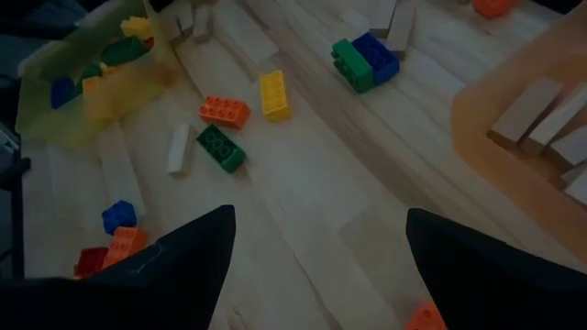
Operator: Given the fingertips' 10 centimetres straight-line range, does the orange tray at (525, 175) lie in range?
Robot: nope
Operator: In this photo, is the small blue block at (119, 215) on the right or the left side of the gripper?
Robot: left
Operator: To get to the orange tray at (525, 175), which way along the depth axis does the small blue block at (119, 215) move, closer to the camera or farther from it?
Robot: closer
